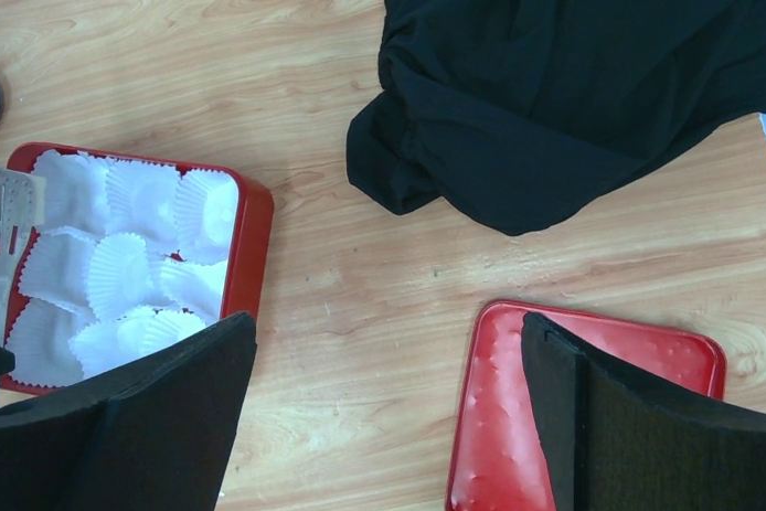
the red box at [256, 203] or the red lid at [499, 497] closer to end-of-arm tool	the red box
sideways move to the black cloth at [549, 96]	10.5 centimeters right
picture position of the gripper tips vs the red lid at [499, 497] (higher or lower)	higher
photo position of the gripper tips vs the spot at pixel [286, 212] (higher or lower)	lower
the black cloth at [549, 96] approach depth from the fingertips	22.1 centimeters
